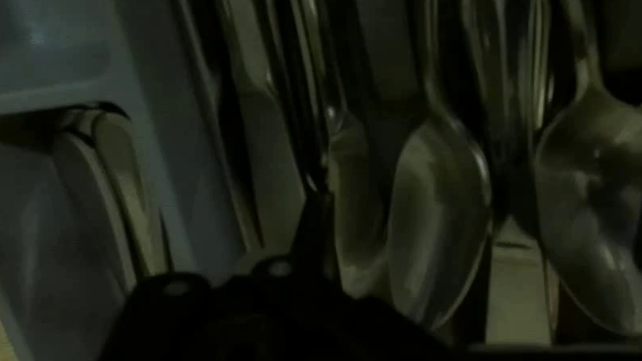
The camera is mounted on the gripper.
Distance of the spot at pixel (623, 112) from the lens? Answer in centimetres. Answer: Roughly 15.0 cm from the viewpoint.
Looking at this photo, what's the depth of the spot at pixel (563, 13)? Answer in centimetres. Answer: Looks like 14.8 cm.
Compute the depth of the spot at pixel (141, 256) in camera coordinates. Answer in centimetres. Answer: I'd estimate 20.9 cm.
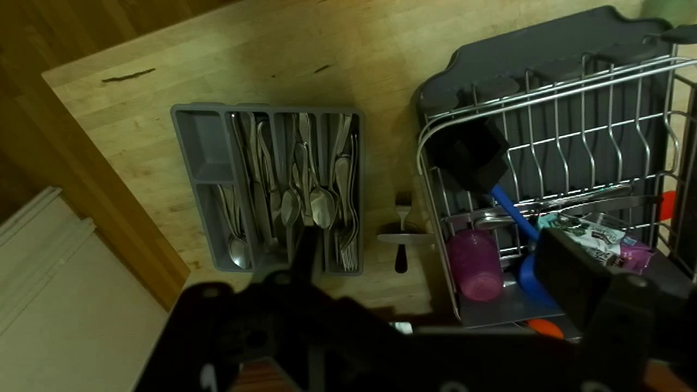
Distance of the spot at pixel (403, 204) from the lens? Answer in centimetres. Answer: Roughly 63.8 cm from the viewpoint.
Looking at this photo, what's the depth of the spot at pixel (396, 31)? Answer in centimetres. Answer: Looks like 48.9 cm.
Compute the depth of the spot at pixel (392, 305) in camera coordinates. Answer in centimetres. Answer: I'd estimate 78.9 cm.
